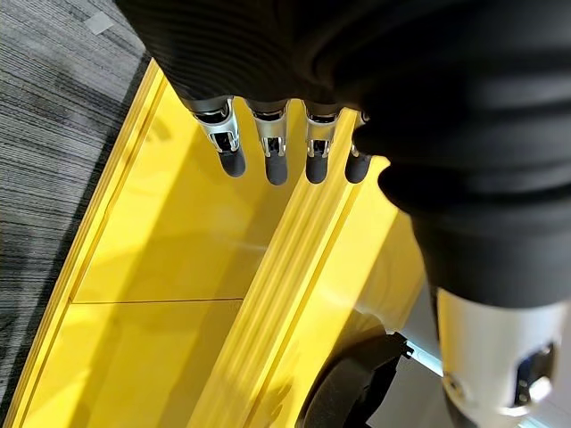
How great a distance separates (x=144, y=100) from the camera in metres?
0.346

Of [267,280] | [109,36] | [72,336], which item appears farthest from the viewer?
[109,36]

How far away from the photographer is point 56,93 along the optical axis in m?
0.421

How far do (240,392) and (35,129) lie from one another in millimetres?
494

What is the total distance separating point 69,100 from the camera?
1.424ft

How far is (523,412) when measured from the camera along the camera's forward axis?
7.3 cm

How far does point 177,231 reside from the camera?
43.6 centimetres

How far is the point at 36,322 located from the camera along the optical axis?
49.1 centimetres

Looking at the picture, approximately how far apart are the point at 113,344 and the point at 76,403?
0.097m

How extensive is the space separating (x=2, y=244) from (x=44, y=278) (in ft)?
0.275

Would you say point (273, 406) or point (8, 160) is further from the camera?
point (8, 160)

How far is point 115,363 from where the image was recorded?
43.3cm

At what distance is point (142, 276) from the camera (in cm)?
41.8

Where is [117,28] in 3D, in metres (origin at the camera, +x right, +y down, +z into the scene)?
(-0.282, -0.325, 0.450)

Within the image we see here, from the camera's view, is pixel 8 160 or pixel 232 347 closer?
pixel 232 347

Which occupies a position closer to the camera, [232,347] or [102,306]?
[232,347]

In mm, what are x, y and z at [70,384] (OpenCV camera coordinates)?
(-313, 220, 395)

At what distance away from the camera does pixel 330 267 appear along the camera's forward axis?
0.593ft

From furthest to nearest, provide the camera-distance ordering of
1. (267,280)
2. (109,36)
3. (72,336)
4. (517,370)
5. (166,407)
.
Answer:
(166,407) → (109,36) → (72,336) → (267,280) → (517,370)

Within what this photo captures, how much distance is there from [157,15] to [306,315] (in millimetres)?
160

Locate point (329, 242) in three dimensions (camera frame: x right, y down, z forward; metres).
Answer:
(0.023, 0.007, 0.171)

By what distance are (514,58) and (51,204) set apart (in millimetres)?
595

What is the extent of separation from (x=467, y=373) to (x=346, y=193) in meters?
0.113
